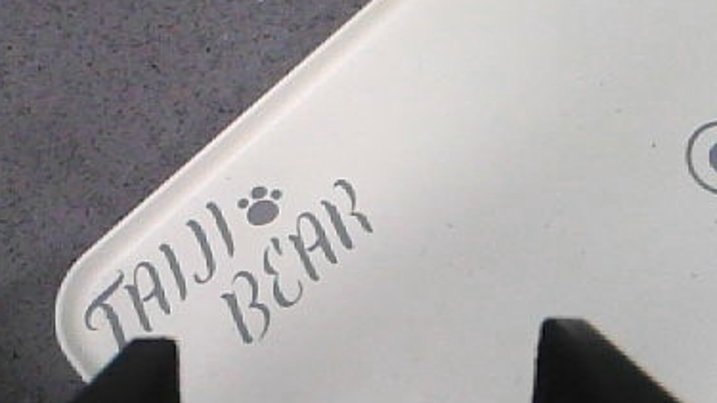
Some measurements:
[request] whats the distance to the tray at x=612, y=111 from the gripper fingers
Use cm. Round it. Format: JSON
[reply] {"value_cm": 34}
